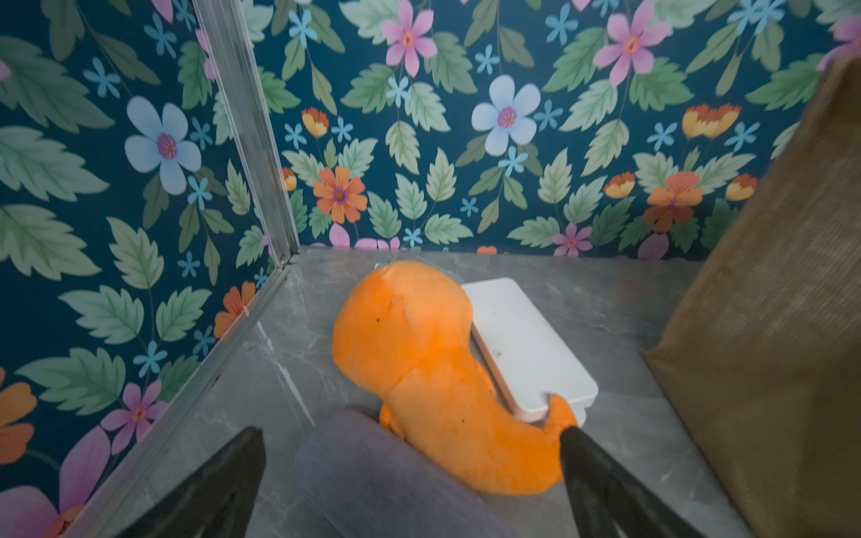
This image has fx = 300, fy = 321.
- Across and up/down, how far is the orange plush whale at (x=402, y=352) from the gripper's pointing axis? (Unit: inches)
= 0.4 left; 2.7 down
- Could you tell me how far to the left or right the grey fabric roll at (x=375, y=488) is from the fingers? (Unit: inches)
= 1.0 left
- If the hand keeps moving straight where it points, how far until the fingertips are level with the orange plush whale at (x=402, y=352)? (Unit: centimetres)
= 11.7
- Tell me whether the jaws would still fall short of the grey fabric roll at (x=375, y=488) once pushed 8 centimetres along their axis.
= no
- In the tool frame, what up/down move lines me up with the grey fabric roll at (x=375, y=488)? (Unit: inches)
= 4.4 down
